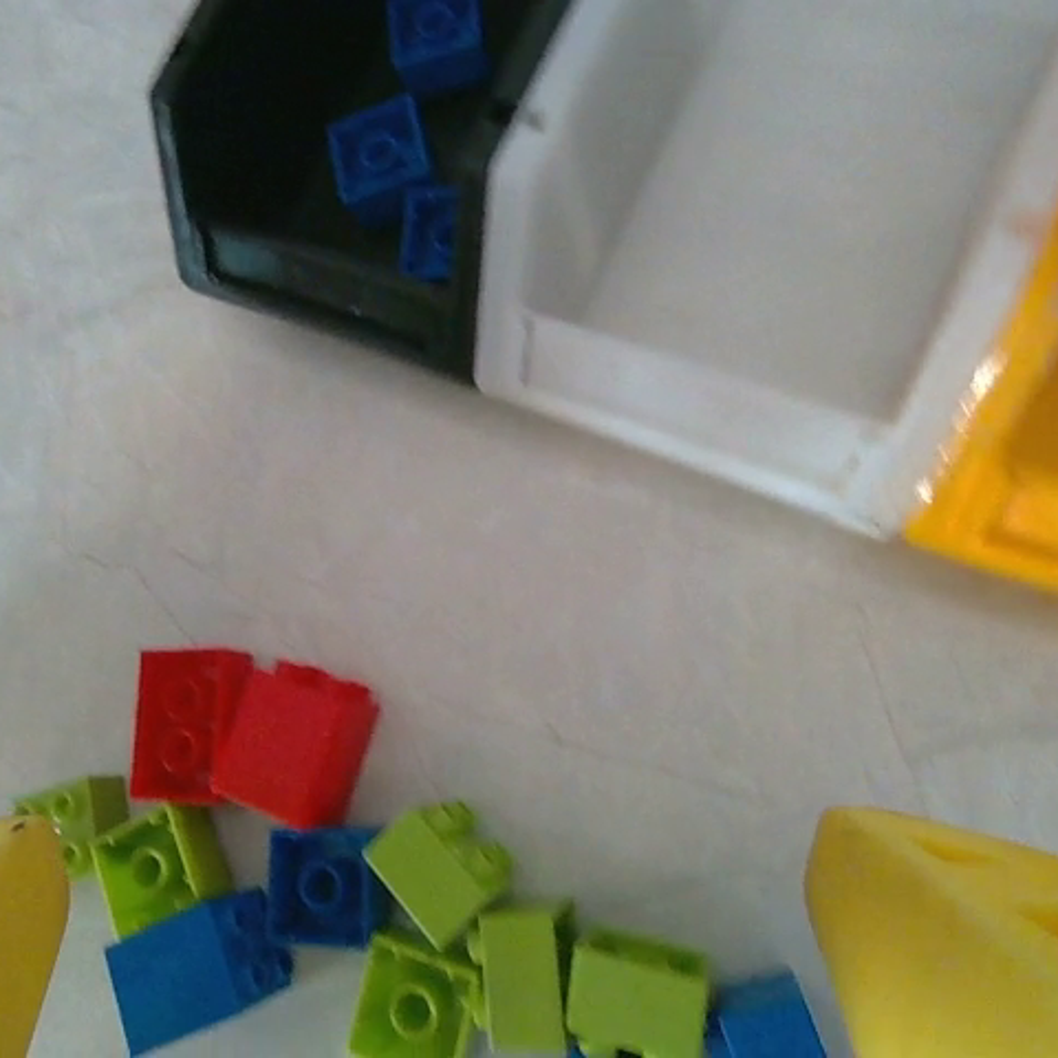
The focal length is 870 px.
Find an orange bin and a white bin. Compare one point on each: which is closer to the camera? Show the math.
Orange bin: at (1048, 508), depth: about 19.1 cm
White bin: at (717, 397), depth: about 22.2 cm
Depths: 19.1 < 22.2
Answer: orange bin
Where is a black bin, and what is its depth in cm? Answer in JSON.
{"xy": [300, 289], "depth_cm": 28.5}
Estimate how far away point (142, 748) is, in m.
0.278
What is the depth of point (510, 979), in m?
0.217
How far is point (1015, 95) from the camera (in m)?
0.254
